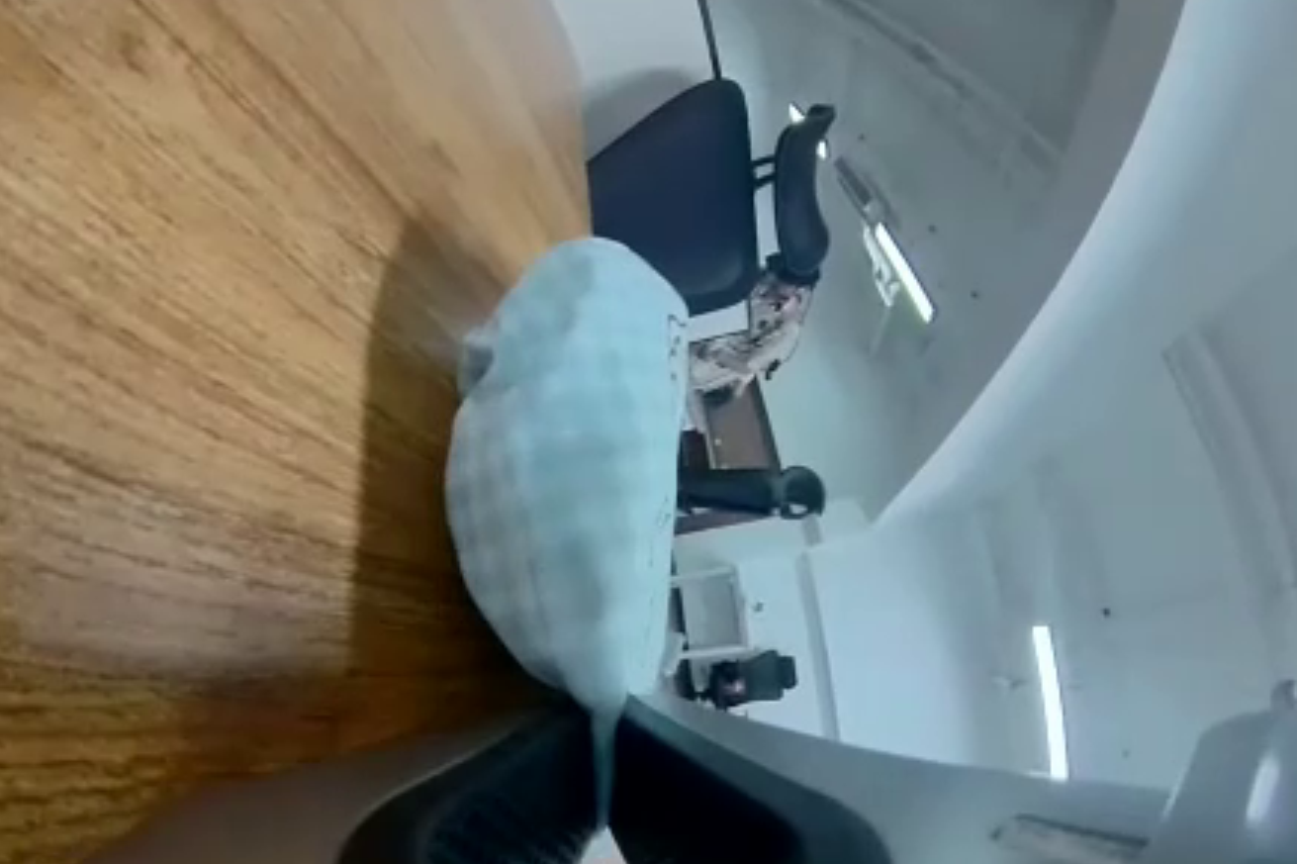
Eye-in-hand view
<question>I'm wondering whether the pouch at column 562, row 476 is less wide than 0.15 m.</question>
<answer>yes</answer>
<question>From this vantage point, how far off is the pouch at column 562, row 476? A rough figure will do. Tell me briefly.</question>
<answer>The range from the camera to the pouch at column 562, row 476 is 11 cm.</answer>
